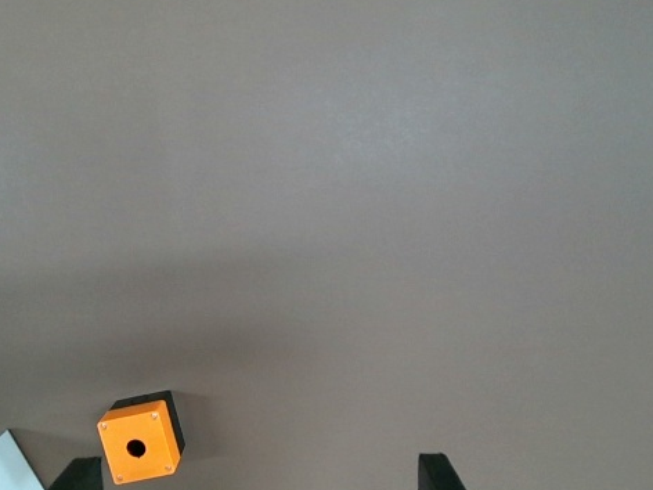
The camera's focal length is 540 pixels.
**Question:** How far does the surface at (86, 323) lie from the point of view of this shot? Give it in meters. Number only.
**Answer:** 0.623

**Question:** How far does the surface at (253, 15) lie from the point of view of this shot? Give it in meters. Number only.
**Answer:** 0.589

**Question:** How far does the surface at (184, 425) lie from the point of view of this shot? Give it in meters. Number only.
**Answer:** 0.645

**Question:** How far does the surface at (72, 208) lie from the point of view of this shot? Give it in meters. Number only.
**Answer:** 0.605

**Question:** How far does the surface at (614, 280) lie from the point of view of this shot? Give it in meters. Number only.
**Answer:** 0.647

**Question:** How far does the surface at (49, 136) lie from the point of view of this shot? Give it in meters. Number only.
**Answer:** 0.594

